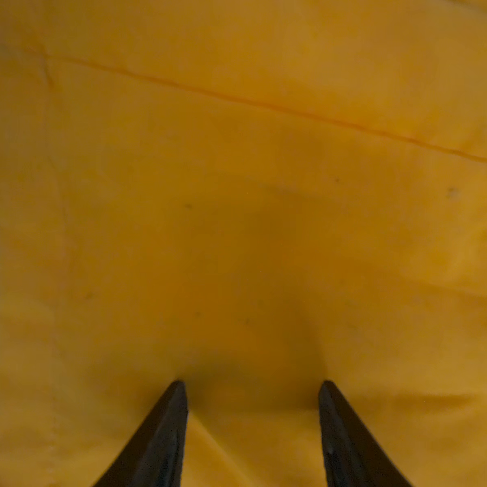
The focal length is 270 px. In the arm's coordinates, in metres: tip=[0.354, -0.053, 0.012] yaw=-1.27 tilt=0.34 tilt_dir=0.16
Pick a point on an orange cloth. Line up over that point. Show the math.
Orange cloth: at (296, 193)
Where the gripper would land: (253, 398)
Error right in the image ≈ 0.013 m
Error up in the image ≈ 0.065 m
Image right, in the arm's axes = (cos(yaw), sin(yaw)) = (cos(-1.27), sin(-1.27)) = (0.296, -0.955)
Image up, in the arm's axes = (-sin(yaw), cos(yaw)) = (0.955, 0.296)
Move = error right × image right + error up × image up = 0.013 × (0.296, -0.955) + 0.065 × (0.955, 0.296) = (0.066, 0.007) m
New position = tip + move = (0.354, -0.053) + (0.066, 0.007) = (0.420, -0.046) m
Distance to move = √(0.066² + 0.007²) = 0.066 m
Already lined up (within 0.02 m)? 0.066 ≥ 0.02, so no
